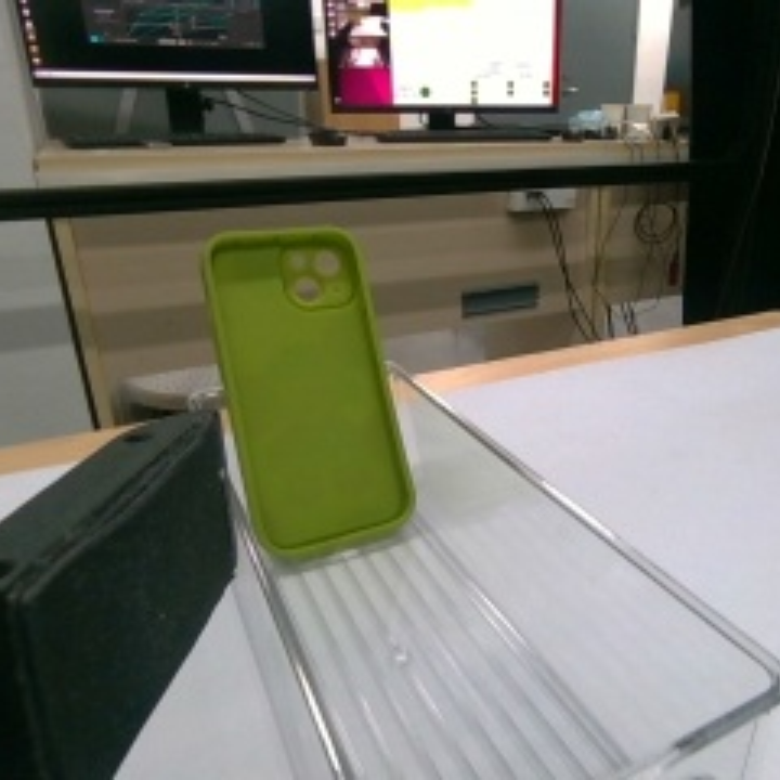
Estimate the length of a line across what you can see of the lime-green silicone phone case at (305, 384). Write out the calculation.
True size ≈ 15.4 cm
Edges: (272, 233), (341, 544)
Size in the image = sqrt((341 - 272)^2 + (544 - 233)^2) = 319 px
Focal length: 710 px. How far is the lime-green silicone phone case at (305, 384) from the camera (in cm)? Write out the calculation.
Distance from the camera = focal length * true size / size in the image = 710 * 15.4 / 319 = 34.3 cm
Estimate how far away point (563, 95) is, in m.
3.36
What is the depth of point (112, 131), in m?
1.86
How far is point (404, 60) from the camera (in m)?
1.78
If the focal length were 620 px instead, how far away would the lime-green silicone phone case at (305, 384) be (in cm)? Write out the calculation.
Distance from the camera = focal length * true size / size in the image = 620 * 15.4 / 319 = 29.9 cm
